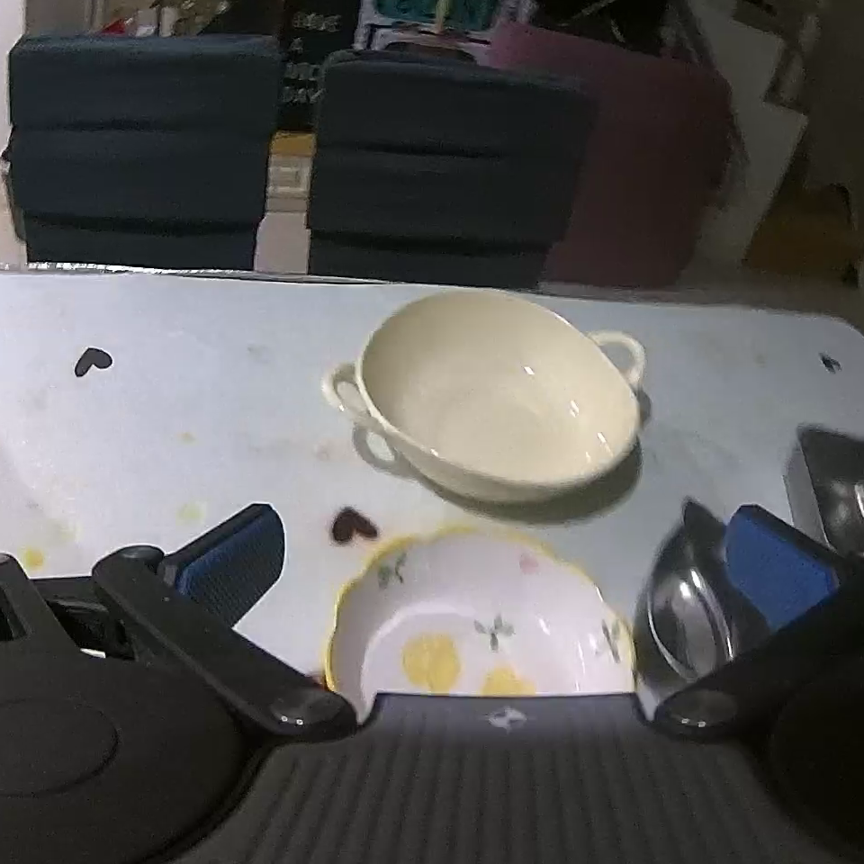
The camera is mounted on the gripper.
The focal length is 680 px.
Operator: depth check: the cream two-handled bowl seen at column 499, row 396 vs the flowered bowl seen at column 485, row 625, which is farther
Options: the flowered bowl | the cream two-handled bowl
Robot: the cream two-handled bowl
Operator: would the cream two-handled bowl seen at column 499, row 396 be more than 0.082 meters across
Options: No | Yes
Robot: Yes
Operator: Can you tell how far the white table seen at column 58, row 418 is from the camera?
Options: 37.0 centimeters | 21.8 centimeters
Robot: 37.0 centimeters
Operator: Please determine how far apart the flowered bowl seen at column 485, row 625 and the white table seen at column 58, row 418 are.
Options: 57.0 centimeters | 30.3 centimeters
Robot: 30.3 centimeters
